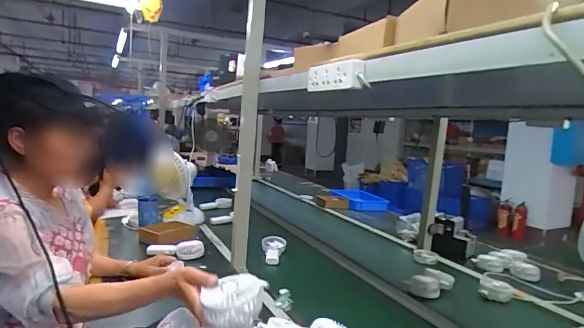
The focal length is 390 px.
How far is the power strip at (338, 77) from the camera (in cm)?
76.6
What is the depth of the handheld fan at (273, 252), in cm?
138.4
